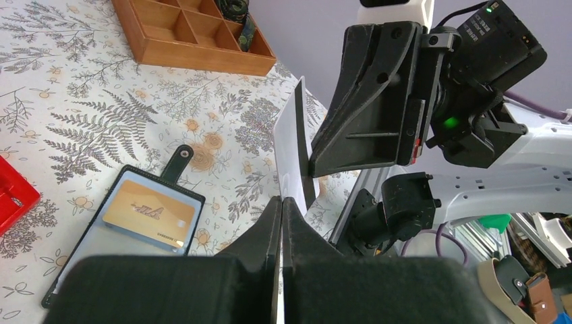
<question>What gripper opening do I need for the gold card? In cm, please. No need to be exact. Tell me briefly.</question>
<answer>It measures about 5 centimetres.</answer>
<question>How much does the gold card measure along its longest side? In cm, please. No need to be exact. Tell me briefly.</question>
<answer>I'd guess 8 centimetres.</answer>
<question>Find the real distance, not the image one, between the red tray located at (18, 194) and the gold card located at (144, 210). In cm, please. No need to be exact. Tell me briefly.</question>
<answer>The distance is about 11 centimetres.</answer>
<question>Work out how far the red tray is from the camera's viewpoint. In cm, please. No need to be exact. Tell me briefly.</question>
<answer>24 centimetres, roughly.</answer>
